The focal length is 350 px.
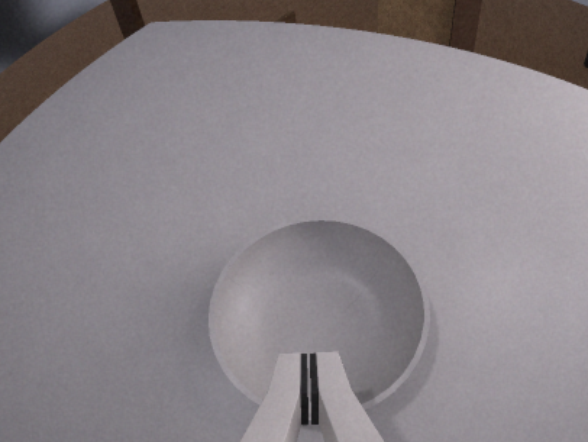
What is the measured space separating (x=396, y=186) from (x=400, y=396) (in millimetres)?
146

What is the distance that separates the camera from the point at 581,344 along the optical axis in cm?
15.9

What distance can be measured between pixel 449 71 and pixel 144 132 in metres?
0.333

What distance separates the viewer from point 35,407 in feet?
0.553

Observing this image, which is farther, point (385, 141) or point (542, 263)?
point (385, 141)

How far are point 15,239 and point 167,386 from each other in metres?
0.219

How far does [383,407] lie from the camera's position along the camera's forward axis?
16.2cm

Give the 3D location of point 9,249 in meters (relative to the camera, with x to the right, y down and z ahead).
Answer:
(-0.264, 0.029, 0.254)

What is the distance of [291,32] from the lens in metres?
0.432

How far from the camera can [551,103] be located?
0.298 meters

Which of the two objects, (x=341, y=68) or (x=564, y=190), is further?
(x=341, y=68)

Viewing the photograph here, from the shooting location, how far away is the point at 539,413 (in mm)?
142

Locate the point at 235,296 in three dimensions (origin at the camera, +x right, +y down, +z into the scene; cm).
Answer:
(-3.3, 4.2, 19.3)

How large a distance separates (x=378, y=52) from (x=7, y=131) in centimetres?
263.2

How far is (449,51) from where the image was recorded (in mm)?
371

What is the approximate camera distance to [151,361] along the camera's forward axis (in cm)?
18.9

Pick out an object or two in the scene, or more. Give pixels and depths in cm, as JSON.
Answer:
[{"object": "bowl", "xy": [320, 306], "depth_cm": 19.7}]

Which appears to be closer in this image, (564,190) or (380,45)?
(564,190)
